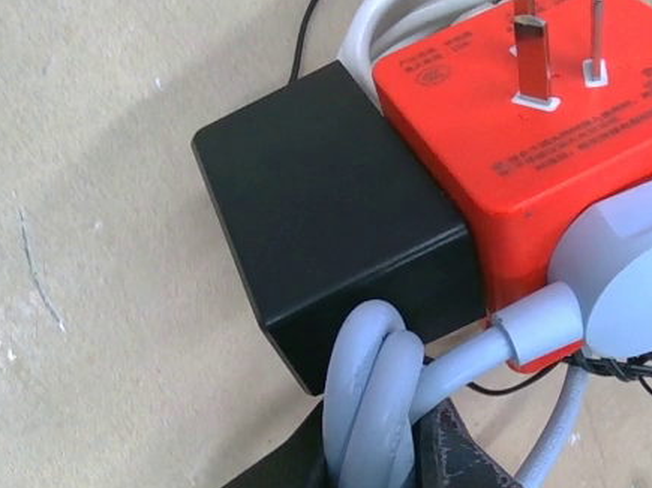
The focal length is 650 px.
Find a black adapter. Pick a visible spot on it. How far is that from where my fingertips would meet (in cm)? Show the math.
Where the fingertips would meet: at (387, 395), depth ≈ 14.8 cm
Black adapter: at (343, 223), depth ≈ 12.1 cm
Forward = object depth - fingertip depth = 12.1 - 14.8 = -2.7 cm
Right of the fingertips ≈ -0.7 cm
Down from the fingertips ≈ -3.7 cm
Straight-line distance = sqrt(forward^2 + right^2 + down^2) = sqrt((-2.7)^2 + (-0.7)^2 + (-3.7)^2) = 4.6 cm
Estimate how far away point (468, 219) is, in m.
0.116
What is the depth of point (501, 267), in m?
0.118
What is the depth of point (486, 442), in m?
0.250
